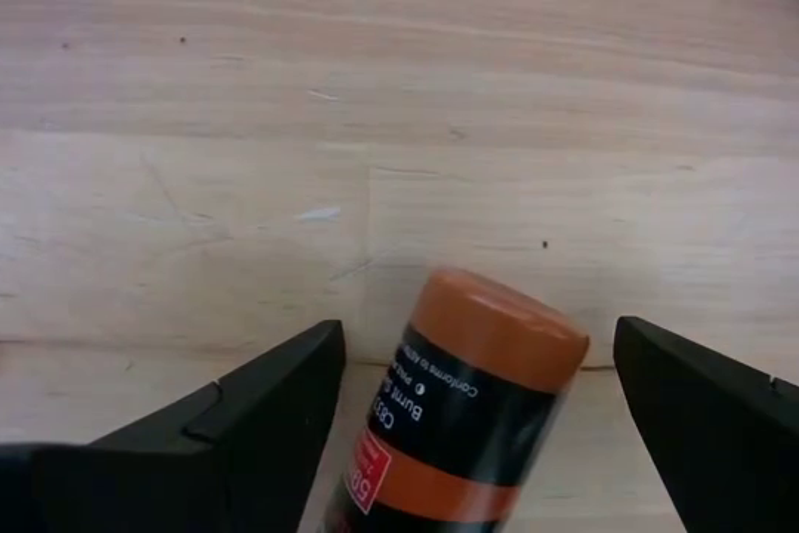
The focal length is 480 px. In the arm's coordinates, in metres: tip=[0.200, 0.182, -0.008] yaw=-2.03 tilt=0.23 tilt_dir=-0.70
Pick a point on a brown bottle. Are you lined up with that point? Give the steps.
Brown bottle: pixel (469, 400)
Spot straight below the gripper: (492, 343)
Gap right in the picture ≈ -0.008 m
Gap up in the picture ≈ -0.004 m
Picture right, in the arm's axes = (cos(yaw), sin(yaw)) = (cos(-2.03), sin(-2.03)) = (-0.443, -0.896)
Picture up, in the arm's axes = (-sin(yaw), cos(yaw)) = (0.896, -0.443)
Move = gap right × picture right + gap up × picture up = -0.008 × (-0.443, -0.896) + (-0.004) × (0.896, -0.443) = (0.000, 0.009) m
Goal = tip + move = (0.200, 0.182) + (0.000, 0.009) = (0.200, 0.191) m
Distance to move = √(0.000² + 0.009²) = 0.009 m
Lined up (within 0.02 m)? 0.009 < 0.02, so yes
